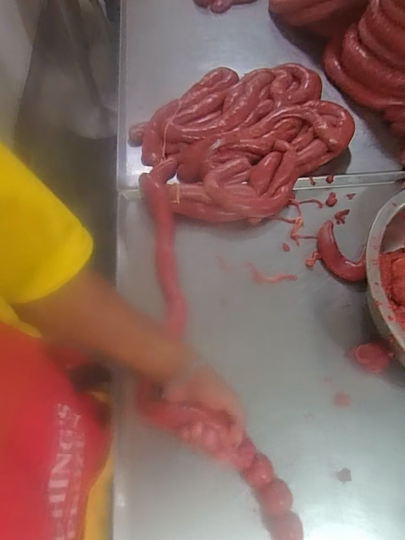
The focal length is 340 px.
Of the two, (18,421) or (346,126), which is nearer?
(18,421)

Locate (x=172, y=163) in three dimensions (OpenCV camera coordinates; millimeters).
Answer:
(-59, -208, 657)

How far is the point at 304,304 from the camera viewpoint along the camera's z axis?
534 millimetres

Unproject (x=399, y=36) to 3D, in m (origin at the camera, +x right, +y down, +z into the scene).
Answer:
(0.383, -0.454, 0.657)

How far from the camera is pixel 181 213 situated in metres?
0.59

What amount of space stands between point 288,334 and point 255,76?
59.3cm

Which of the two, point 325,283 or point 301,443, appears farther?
point 325,283

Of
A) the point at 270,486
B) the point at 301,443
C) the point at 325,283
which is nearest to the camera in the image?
the point at 270,486

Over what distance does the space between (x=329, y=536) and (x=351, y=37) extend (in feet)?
3.04

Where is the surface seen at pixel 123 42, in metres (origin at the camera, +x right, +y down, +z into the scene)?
(-0.210, -0.601, 0.893)

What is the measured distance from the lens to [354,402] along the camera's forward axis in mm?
468

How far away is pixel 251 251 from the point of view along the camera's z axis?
573 millimetres

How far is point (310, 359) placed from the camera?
1.631 feet

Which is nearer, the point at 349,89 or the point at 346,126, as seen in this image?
the point at 346,126

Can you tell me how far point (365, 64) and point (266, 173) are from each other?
39.0 centimetres

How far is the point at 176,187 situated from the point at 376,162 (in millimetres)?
407

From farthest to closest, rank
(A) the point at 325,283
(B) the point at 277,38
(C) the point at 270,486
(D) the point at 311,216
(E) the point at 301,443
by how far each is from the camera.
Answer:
(B) the point at 277,38 → (D) the point at 311,216 → (A) the point at 325,283 → (E) the point at 301,443 → (C) the point at 270,486

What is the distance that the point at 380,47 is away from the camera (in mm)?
704

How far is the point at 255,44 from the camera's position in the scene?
3.069ft

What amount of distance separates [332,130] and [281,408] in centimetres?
51.9

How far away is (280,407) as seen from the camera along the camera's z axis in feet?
1.54

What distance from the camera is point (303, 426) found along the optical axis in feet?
1.50

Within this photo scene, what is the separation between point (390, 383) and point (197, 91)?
670mm
